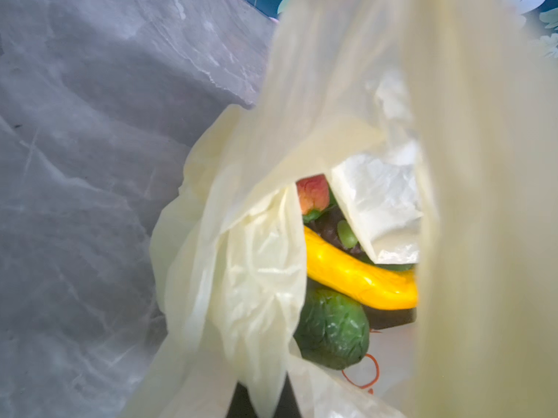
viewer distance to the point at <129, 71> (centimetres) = 19.8
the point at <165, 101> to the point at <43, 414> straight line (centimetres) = 20.8
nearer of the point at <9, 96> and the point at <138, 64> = point at <9, 96>
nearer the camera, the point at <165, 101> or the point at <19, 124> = point at <19, 124>
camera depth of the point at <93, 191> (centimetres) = 15.8
